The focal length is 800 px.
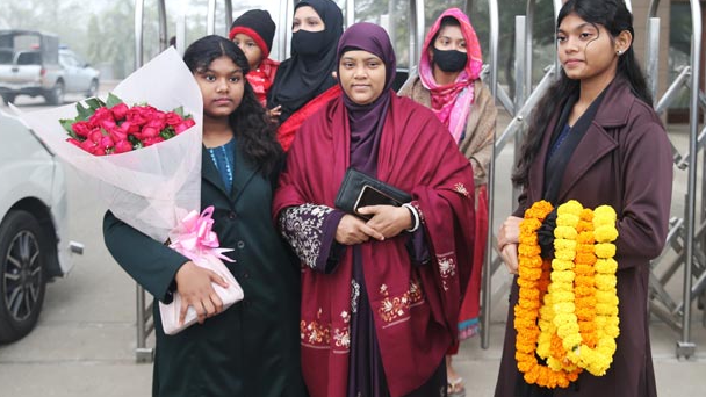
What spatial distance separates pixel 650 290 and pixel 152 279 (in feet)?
9.94

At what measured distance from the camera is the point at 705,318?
4592mm

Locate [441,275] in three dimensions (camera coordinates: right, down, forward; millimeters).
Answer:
(287, 250, 2596)

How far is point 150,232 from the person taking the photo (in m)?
2.45

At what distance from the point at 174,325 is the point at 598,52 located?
4.78ft

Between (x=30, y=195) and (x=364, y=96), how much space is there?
2894mm

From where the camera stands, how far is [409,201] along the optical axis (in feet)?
8.28

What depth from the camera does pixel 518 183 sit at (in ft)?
8.62

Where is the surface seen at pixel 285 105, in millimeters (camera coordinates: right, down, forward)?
(-291, -402, 3470)

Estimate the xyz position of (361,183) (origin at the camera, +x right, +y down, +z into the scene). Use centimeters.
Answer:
(3, -4, 245)

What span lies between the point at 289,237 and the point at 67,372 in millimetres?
2253

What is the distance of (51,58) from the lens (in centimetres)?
2615

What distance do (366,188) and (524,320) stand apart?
608 mm

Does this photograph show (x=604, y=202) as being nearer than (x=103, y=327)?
Yes

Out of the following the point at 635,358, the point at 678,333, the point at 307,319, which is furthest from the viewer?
the point at 678,333

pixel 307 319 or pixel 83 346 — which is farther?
pixel 83 346

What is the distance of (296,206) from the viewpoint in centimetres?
254

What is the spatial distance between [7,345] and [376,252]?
2964 mm

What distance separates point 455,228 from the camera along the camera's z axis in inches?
105

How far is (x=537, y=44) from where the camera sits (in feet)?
64.0

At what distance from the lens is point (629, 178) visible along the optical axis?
2139mm

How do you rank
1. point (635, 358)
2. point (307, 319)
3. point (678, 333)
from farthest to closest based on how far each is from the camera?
1. point (678, 333)
2. point (307, 319)
3. point (635, 358)

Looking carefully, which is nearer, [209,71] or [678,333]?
[209,71]
